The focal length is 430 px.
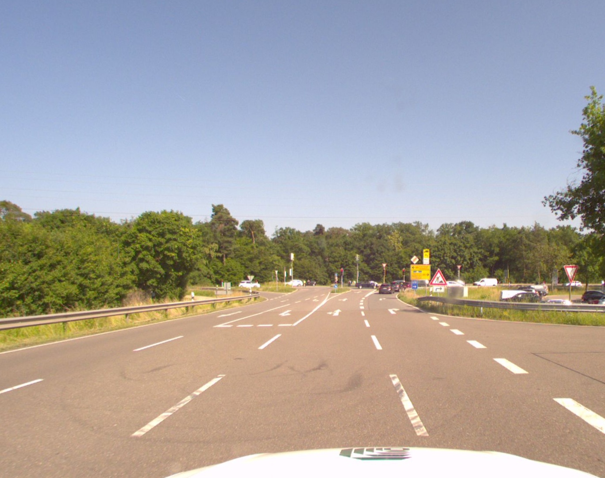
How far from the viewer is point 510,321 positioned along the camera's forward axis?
52.3 feet

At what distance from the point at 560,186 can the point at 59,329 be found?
20.9m

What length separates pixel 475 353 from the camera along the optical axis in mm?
8807

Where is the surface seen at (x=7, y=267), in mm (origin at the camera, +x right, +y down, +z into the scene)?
(-15674, 1734, 26151)

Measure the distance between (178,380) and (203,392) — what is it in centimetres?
108

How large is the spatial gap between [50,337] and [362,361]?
10.9 m

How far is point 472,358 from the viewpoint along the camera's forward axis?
8.11 metres

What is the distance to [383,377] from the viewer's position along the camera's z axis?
22.0 feet

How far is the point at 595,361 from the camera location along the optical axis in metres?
7.25

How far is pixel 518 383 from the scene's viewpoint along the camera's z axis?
5.88 m

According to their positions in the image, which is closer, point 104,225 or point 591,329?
point 591,329

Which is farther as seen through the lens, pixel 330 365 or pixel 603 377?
pixel 330 365

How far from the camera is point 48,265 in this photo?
2884 cm

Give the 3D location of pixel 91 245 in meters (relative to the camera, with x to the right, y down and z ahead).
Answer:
(-14.88, 0.70, 34.16)

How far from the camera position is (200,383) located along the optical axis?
700cm

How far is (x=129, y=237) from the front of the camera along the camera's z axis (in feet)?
144

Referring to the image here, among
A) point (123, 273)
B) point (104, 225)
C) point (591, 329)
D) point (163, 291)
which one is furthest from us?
point (104, 225)

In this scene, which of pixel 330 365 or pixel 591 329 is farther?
pixel 591 329

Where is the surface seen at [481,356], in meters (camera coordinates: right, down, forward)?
(3.80, 2.42, 8.40)

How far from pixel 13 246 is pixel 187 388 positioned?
25.3 meters

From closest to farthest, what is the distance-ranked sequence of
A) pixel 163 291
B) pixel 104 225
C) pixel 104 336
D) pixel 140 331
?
pixel 104 336 → pixel 140 331 → pixel 163 291 → pixel 104 225

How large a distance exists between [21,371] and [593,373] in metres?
10.5

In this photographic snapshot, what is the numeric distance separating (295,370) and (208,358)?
2.64m
